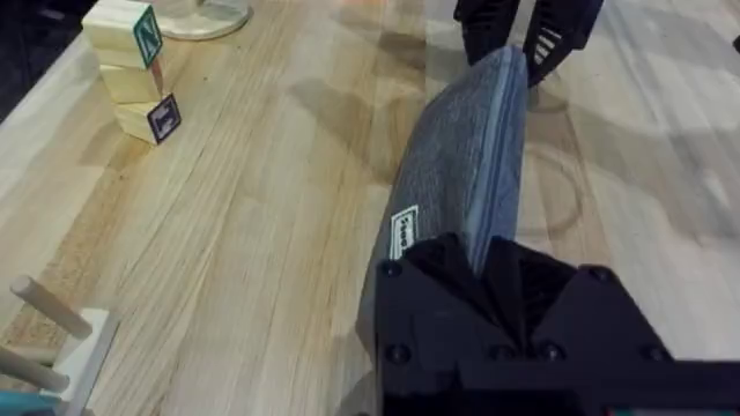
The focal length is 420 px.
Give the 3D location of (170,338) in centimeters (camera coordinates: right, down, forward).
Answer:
(-10.9, 7.0, 23.4)

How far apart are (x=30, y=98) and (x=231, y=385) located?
27.8 cm

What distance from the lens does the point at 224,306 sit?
24.8cm

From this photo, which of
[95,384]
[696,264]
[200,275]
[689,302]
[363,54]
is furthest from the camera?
[363,54]

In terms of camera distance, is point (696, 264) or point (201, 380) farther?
point (696, 264)

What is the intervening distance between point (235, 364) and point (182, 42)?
0.30 m

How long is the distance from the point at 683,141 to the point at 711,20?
0.28 metres

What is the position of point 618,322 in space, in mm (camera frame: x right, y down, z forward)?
(66, 29, 110)

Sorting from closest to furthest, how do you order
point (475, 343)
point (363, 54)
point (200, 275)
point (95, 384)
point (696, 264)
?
point (475, 343) < point (95, 384) < point (200, 275) < point (696, 264) < point (363, 54)

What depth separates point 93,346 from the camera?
0.21 metres

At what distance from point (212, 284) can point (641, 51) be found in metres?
0.51

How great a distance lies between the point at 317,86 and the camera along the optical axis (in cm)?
37.3

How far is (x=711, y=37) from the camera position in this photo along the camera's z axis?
515 millimetres

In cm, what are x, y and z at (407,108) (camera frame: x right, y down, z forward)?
(3.6, -9.2, 37.1)

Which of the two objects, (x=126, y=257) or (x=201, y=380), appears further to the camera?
(x=126, y=257)

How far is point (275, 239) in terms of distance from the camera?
278 millimetres

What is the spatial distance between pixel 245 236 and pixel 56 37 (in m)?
1.84

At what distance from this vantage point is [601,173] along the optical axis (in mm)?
351

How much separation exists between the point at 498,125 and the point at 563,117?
0.811ft

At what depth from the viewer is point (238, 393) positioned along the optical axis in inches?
8.72

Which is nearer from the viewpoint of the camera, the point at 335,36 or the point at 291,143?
the point at 291,143

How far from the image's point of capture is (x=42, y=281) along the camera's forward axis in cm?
24.4

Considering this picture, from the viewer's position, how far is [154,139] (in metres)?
0.31
